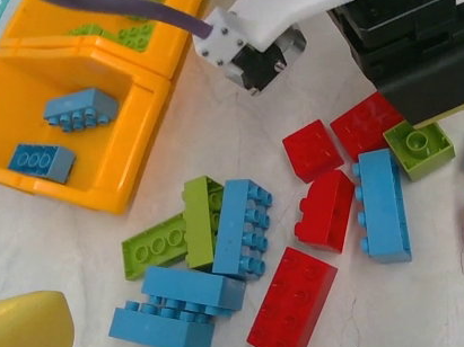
Q1. how far do the fingers have to go forward to get to the blue lego seen at 386,242
[A] 6.3 cm
[B] 3.0 cm
[C] 13.2 cm
[D] 1.4 cm
A1. C

Q2. Lateral offset, tool tip to the blue lego seen at 386,242?
[A] 5.5 cm left
[B] 5.5 cm right
A2. B

Q3. What's the straight-line gap from fingertip to the lime green brick seen at 423,149?
[A] 19.8 cm
[B] 43.1 cm
A3. A

Q4. How far left or right of the fingertips is the blue brick seen at 50,162?
[A] 21.7 cm left
[B] 21.7 cm right
A4. A

Q5. Along the approach axis, how far is the blue brick seen at 50,162 ahead of the jaws?
[A] 131.5 cm
[B] 61.5 cm
[C] 28.8 cm
[D] 13.5 cm
A5. C

